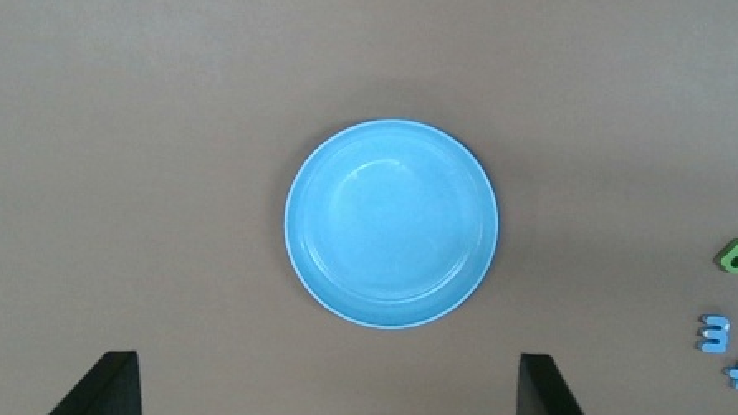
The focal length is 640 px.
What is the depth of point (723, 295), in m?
0.634
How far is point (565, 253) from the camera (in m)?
0.629
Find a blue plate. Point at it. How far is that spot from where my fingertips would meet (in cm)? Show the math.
Where the fingertips would meet: at (329, 391), depth ≈ 16.4 cm
Blue plate: at (391, 224), depth ≈ 62.0 cm
Forward = object depth - fingertip depth = 62.0 - 16.4 = 45.6 cm
Right of the fingertips ≈ 3.2 cm
Down from the fingertips ≈ 1.0 cm
Distance = sqrt(forward^2 + right^2 + down^2) = sqrt(45.6^2 + 3.2^2 + 1.0^2) = 45.7 cm
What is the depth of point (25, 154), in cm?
61.9
